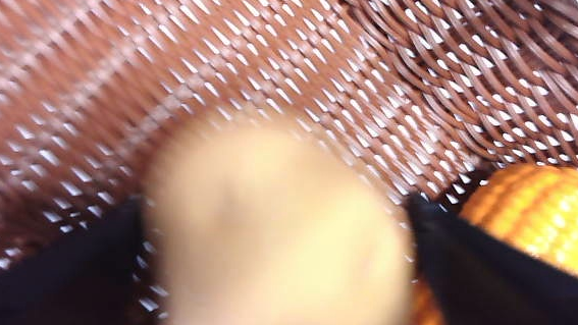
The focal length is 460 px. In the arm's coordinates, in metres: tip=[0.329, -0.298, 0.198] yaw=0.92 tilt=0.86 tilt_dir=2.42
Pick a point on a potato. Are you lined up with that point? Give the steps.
Potato: at (276, 248)
Where the gripper would land if it went straight down: (278, 208)
Gap right in the picture ~ -0.002 m
Gap up in the picture ~ -0.015 m
Picture right, in the arm's axes = (cos(yaw), sin(yaw)) = (cos(0.92), sin(0.92)) = (0.606, 0.796)
Picture up, in the arm's axes = (-sin(yaw), cos(yaw)) = (-0.796, 0.606)
Move = gap right * picture right + gap up * picture up = -0.002 * (0.606, 0.796) + (-0.015) * (-0.796, 0.606) = (0.011, -0.011) m
Goal = tip + move = (0.329, -0.298) + (0.011, -0.011) = (0.340, -0.309) m
Distance to move = sqrt(0.011**2 + (-0.011)**2) = 0.016 m
Lined up (within 0.02 m)? 0.016 < 0.02, so yes
